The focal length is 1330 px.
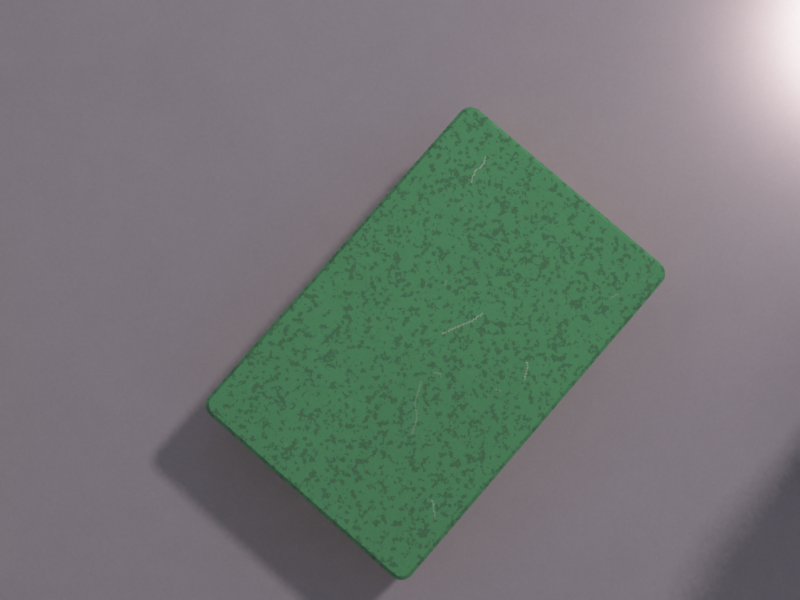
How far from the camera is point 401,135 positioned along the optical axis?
1.288ft

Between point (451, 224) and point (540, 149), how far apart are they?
0.161ft

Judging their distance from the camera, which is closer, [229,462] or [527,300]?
[527,300]

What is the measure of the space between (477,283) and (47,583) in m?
0.149

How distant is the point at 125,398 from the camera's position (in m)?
0.384

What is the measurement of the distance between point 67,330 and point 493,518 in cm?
13.5

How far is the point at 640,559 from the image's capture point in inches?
14.91

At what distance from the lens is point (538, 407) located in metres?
0.354

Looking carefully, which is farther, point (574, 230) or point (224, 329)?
point (224, 329)

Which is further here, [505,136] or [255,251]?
[255,251]

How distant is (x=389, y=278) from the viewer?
0.358m

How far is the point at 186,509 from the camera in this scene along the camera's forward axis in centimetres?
38.1

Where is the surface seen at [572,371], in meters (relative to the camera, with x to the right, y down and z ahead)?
(0.046, 0.019, 0.355)

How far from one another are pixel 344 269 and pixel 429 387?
0.128 feet

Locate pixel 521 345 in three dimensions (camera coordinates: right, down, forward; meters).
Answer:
(0.032, 0.012, 0.356)

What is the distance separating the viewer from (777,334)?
38.6 cm

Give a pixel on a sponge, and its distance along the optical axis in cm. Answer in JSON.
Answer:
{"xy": [435, 342], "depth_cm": 35.6}

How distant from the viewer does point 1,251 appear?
38.9cm
